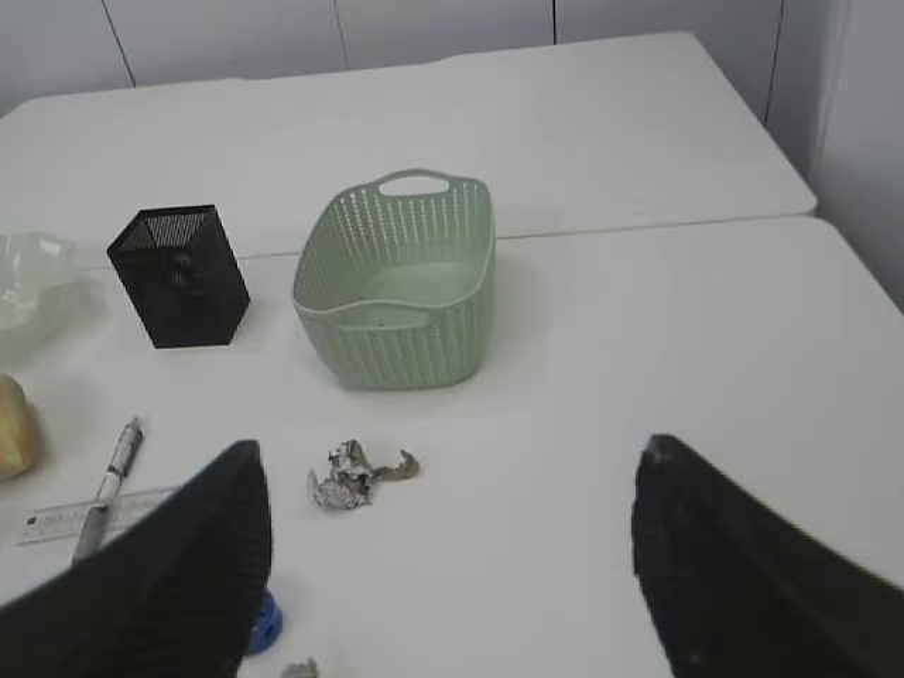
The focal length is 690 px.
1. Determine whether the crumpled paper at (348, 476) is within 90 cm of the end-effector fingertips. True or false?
true
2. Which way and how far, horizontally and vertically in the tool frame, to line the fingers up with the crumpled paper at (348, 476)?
6.4 cm left / 22.6 cm down
